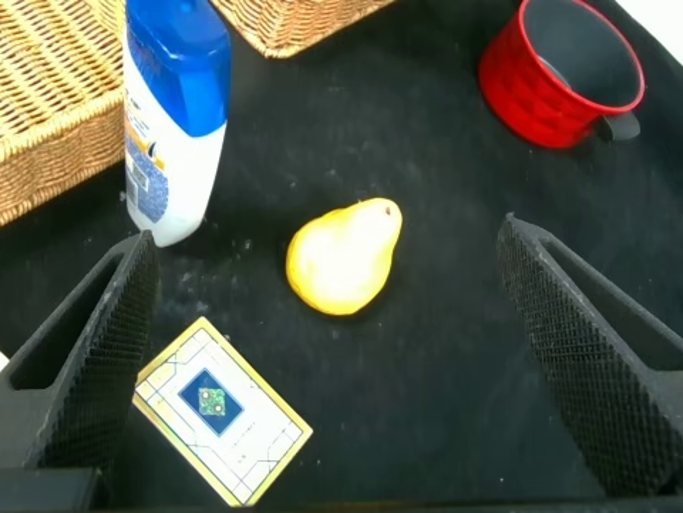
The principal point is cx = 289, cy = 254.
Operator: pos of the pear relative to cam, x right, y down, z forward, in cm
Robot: (3.2, -0.5, 28.4)
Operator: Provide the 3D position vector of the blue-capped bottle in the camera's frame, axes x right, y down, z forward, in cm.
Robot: (-4.1, -7.3, 16.5)
